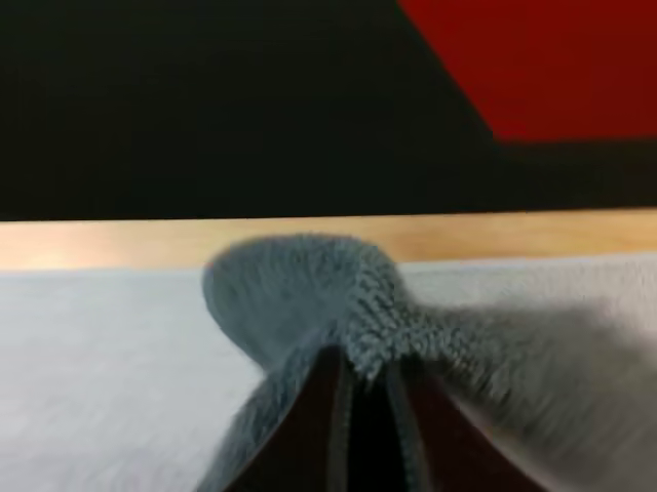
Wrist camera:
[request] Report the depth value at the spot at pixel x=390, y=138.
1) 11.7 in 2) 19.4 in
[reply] 2) 19.4 in
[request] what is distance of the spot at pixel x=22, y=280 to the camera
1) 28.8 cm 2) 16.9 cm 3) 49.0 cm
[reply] 3) 49.0 cm
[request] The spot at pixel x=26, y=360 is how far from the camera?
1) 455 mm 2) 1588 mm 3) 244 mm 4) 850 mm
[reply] 1) 455 mm
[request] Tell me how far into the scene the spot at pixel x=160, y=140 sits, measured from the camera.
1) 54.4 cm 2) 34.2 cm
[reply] 1) 54.4 cm
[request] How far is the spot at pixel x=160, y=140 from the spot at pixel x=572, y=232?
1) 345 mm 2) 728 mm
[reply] 1) 345 mm
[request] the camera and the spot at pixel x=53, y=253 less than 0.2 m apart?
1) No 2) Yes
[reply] 1) No
